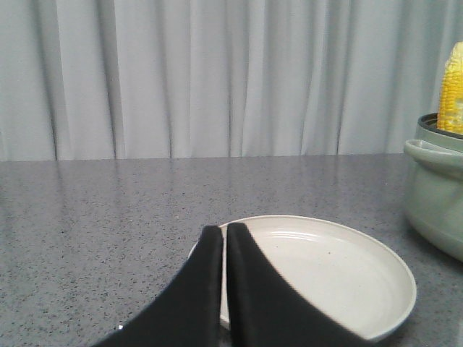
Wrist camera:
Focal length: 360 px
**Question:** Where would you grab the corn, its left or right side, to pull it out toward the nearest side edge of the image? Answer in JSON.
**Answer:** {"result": "right"}

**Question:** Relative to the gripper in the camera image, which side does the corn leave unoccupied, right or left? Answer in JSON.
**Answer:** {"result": "left"}

